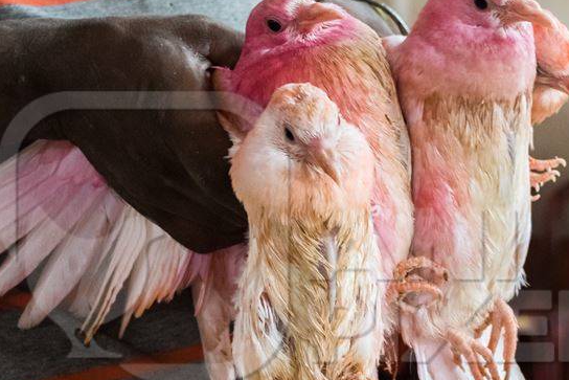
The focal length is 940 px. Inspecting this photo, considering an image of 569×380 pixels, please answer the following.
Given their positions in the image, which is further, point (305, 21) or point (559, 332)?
point (559, 332)

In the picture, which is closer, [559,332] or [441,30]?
[441,30]

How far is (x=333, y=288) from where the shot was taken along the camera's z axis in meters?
0.50

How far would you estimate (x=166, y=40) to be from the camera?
1.83 ft

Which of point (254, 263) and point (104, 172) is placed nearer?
point (254, 263)

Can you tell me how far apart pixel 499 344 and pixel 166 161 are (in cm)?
24

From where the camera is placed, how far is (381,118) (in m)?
0.56

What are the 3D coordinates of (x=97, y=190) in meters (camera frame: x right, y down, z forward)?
(-0.13, 0.00, 0.65)

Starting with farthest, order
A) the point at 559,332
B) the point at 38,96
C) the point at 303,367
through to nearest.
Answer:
the point at 559,332 > the point at 38,96 > the point at 303,367

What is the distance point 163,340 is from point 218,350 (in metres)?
0.07

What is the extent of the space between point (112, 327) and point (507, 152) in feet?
1.09

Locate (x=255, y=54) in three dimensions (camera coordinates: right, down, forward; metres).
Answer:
(-0.02, -0.08, 0.57)

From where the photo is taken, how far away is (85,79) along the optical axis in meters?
0.57

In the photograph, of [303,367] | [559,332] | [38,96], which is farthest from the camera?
[559,332]

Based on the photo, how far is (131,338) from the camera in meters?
0.73

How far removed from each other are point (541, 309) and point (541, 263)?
1.79 ft

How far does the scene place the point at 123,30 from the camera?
56cm

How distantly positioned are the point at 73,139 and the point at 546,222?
343cm

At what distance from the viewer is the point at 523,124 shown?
583 millimetres

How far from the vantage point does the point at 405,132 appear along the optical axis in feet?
1.87

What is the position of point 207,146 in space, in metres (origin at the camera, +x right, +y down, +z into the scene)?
(-0.04, -0.03, 0.55)

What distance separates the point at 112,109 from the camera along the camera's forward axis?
22.5 inches

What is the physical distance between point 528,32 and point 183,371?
367 millimetres
